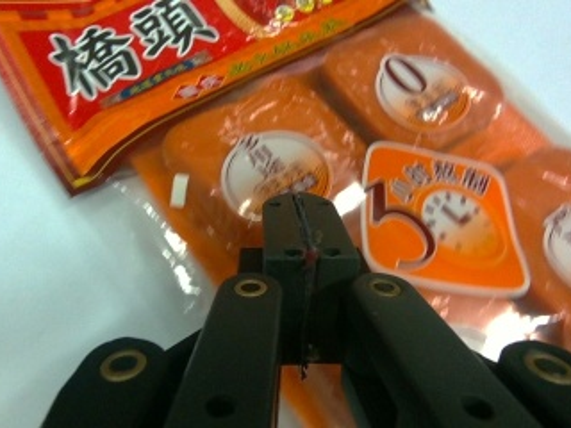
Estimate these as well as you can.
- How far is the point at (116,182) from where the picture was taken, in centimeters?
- about 14.1 cm
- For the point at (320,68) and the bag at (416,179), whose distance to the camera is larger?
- the point at (320,68)
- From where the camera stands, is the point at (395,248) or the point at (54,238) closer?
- the point at (395,248)
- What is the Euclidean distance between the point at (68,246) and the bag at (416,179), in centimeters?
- about 11.6 cm
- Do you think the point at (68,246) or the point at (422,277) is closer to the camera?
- the point at (422,277)
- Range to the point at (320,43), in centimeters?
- about 15.5 cm
